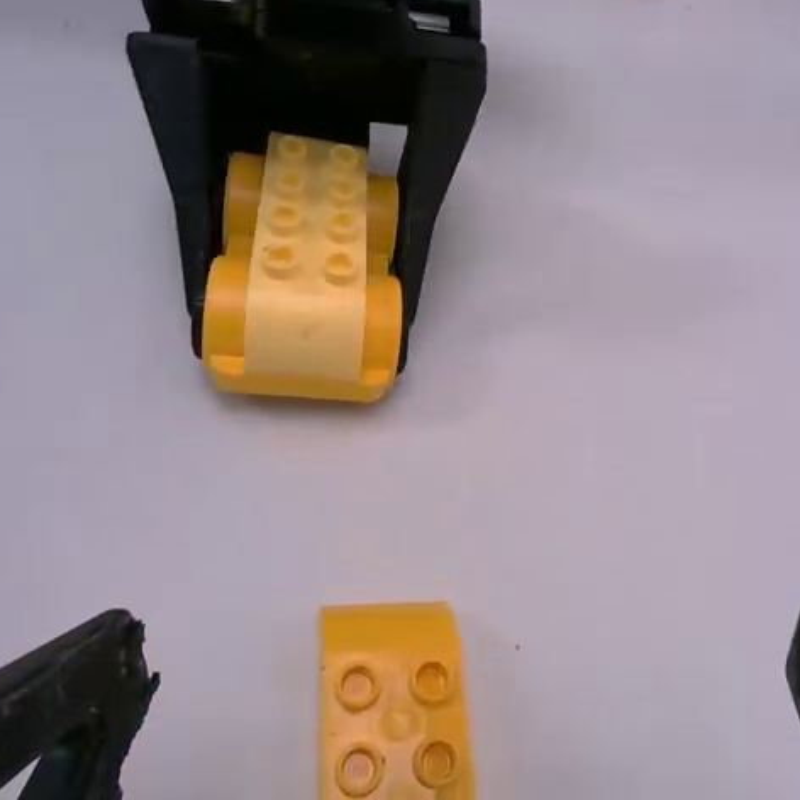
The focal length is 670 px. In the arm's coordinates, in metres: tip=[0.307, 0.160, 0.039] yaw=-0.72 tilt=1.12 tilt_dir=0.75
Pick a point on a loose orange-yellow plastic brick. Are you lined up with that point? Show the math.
Loose orange-yellow plastic brick: at (395, 699)
Going straight down, the gripper lands at: (413, 730)
Offset right in the image ≈ -0.005 m
Offset up in the image ≈ 0.007 m
Image right, in the arm's axes = (cos(yaw), sin(yaw)) = (cos(-0.72), sin(-0.72)) = (0.752, -0.659)
Image up, in the arm's axes = (-sin(yaw), cos(yaw)) = (0.659, 0.752)
Move = offset right × image right + offset up × image up = -0.005 × (0.752, -0.659) + 0.007 × (0.659, 0.752) = (0.001, 0.009) m
Goal = tip + move = (0.307, 0.160) + (0.001, 0.009) = (0.308, 0.169) m
Distance to move = √(0.001² + 0.009²) = 0.009 m
Lined up (within 0.02 m)? 0.009 < 0.02, so yes
